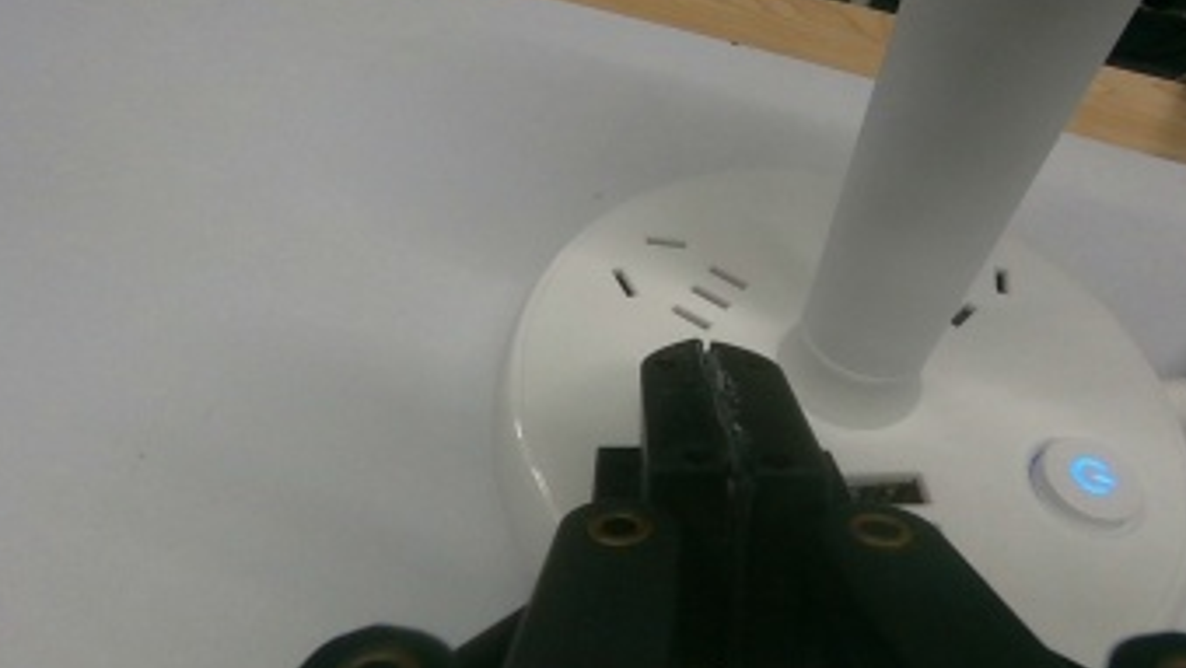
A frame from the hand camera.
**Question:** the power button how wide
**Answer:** 1.7 cm

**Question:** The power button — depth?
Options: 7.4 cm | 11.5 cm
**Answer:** 11.5 cm

